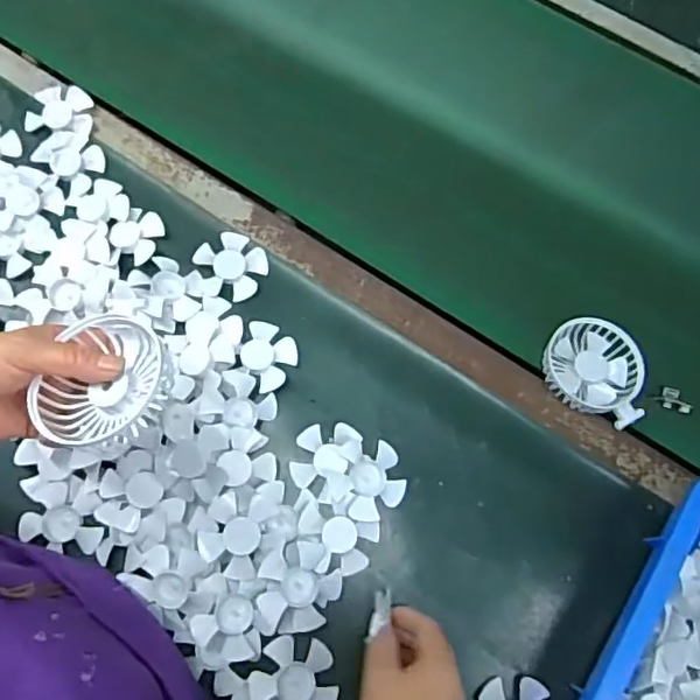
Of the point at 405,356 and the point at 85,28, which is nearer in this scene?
the point at 405,356

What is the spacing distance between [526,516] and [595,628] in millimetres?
111

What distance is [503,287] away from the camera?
0.710m

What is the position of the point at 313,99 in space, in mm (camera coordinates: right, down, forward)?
(-43, -290, 769)

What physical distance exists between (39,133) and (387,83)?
39.6 centimetres

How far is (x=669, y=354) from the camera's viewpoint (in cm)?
68.3

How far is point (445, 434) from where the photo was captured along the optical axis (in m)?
0.637

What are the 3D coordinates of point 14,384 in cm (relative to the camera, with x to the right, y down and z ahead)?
(-21.0, 2.2, 41.6)

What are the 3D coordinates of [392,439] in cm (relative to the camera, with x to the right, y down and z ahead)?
(4.1, 8.5, 63.4)

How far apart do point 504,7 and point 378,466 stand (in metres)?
0.604

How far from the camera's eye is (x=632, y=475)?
25.11 inches

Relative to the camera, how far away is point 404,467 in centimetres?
63.3

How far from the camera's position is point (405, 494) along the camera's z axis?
62.6 cm

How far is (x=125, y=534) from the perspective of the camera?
591 millimetres

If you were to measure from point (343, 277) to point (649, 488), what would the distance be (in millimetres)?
364

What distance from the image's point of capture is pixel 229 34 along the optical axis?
2.678 ft

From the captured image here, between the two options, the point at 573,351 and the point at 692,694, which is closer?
the point at 692,694

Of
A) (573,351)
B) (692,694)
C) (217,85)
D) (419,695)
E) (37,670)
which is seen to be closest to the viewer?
(37,670)

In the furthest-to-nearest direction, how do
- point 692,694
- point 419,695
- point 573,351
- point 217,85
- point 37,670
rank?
1. point 217,85
2. point 573,351
3. point 692,694
4. point 419,695
5. point 37,670

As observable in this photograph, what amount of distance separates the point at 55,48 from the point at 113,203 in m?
0.239

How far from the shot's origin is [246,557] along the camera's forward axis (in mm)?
589

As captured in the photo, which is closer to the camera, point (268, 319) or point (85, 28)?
point (268, 319)

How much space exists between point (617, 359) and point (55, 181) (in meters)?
0.611
